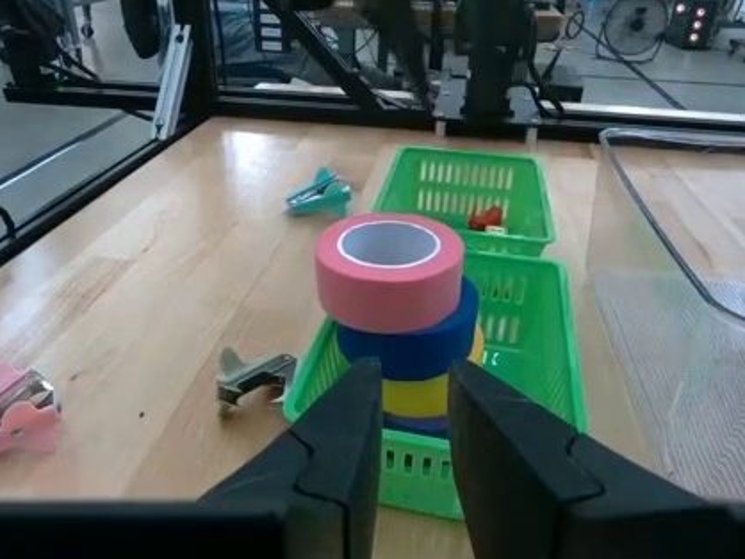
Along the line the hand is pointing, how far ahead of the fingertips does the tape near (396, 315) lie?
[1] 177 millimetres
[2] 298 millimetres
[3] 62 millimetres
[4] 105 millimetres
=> [4] 105 millimetres
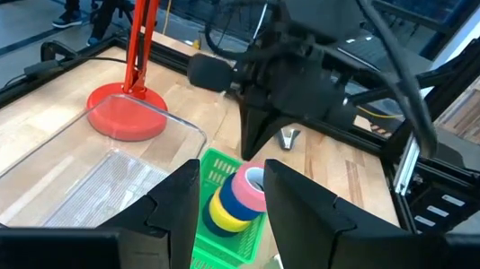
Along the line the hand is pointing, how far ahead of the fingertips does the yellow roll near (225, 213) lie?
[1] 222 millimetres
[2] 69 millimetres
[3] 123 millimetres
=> [1] 222 millimetres
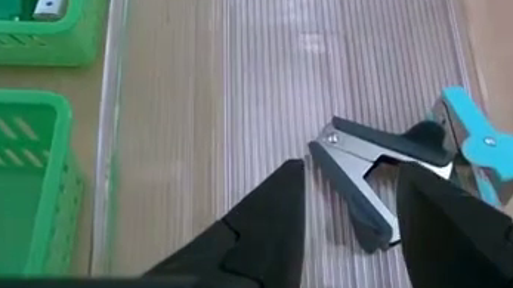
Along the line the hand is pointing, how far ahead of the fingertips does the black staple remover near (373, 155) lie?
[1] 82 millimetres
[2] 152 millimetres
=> [1] 82 millimetres
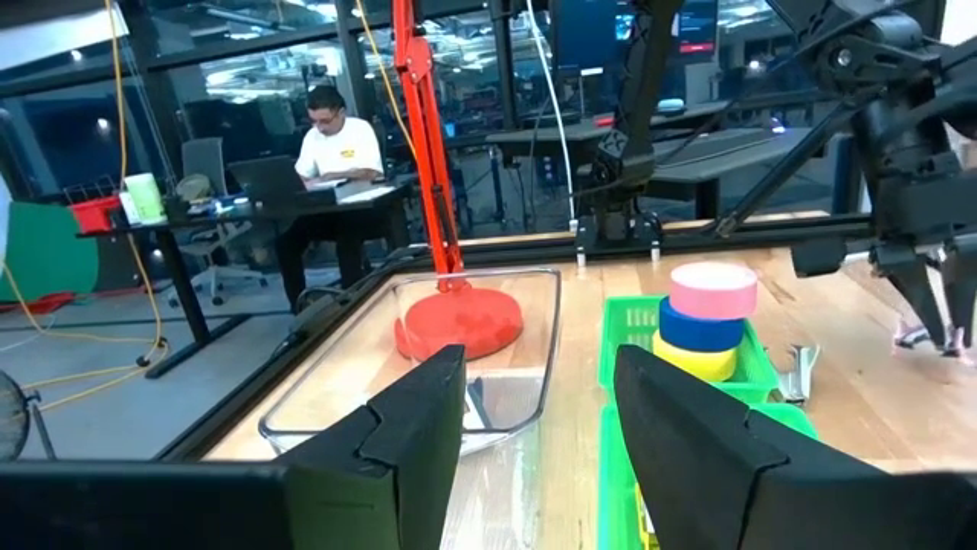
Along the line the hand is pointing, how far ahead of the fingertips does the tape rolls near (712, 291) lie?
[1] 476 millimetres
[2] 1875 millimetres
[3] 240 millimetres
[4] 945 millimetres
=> [3] 240 millimetres
